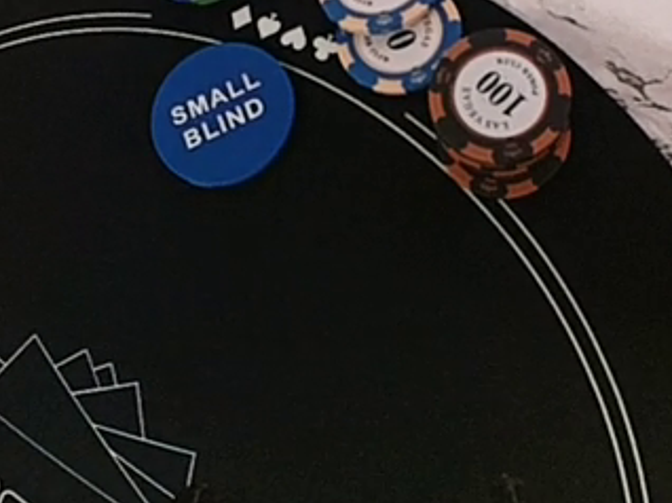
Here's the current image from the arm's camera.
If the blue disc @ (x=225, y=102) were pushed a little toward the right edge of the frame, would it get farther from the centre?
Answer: no
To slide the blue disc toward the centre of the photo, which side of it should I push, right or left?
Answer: left
